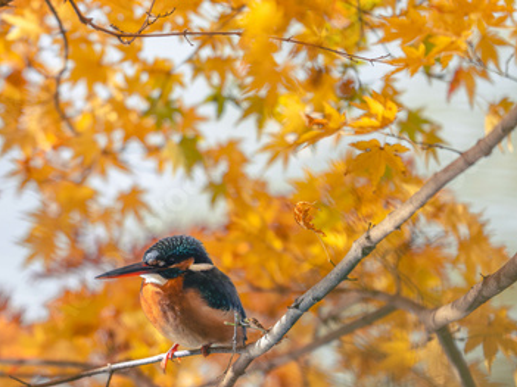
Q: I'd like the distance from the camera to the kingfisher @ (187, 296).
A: 47.6 cm
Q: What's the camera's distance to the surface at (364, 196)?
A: 54.1 cm
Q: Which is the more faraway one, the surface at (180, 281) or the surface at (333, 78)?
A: the surface at (333, 78)
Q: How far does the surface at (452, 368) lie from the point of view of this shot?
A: 53.2 cm
